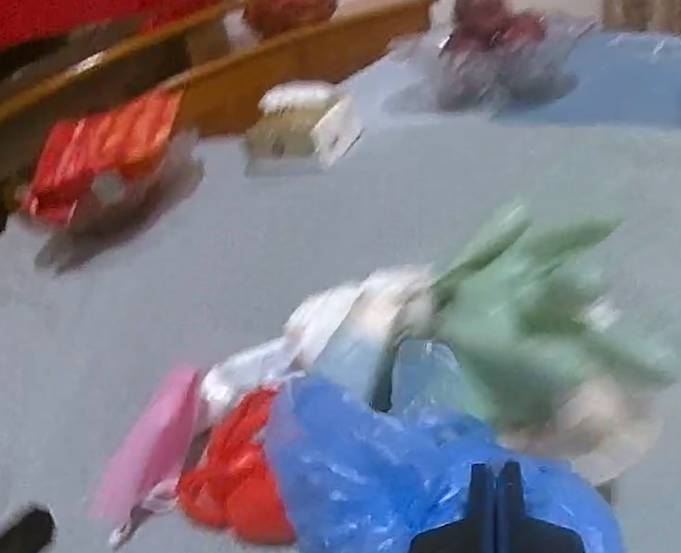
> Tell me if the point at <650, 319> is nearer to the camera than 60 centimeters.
Yes.
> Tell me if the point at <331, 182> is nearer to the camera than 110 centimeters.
Yes.
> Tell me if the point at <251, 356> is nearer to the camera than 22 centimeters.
No.
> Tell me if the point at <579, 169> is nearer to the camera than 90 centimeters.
Yes.
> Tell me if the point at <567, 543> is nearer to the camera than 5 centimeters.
No.
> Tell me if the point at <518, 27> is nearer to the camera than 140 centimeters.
Yes.
